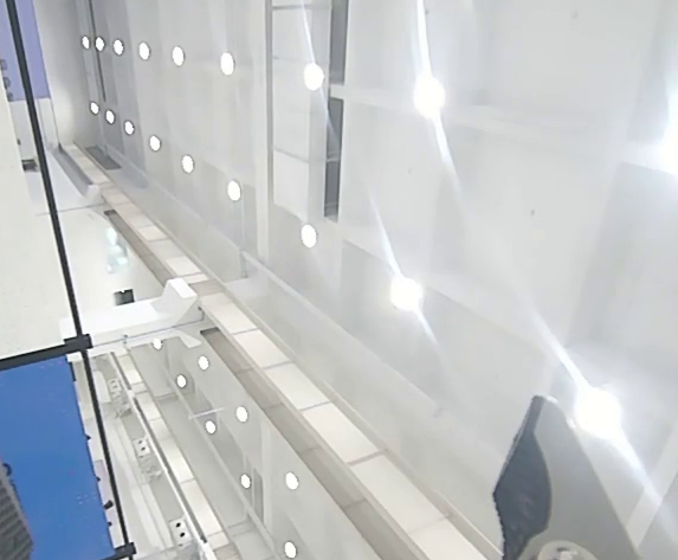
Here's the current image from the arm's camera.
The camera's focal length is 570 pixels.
Operator: In terms of distance from the camera, does the spot at (352,361) exceed the spot at (638,95)? (Y/N)
Robot: Y.
Operator: Compute the depth of the spot at (294,256) in camera coordinates.
Robot: 6.90 meters.
Operator: What is the true 3D distance from the spot at (352,361) to the spot at (458,483)?
Robot: 1.67 meters.
